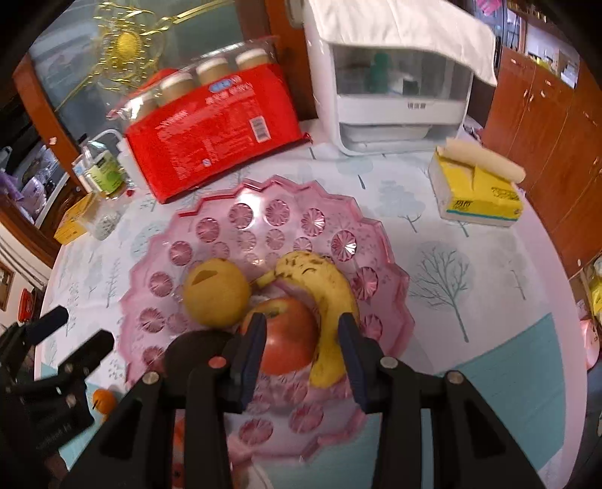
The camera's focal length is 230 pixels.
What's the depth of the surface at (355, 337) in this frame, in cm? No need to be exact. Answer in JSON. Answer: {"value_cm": 9}
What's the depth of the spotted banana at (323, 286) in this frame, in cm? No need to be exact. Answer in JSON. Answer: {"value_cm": 19}
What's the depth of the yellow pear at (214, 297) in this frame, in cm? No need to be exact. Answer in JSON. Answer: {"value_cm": 19}
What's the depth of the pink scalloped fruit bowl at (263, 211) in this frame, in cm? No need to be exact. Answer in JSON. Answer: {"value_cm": 25}
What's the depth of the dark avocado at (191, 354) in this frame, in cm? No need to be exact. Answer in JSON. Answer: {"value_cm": 15}
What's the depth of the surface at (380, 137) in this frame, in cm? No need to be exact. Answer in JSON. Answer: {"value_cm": 32}
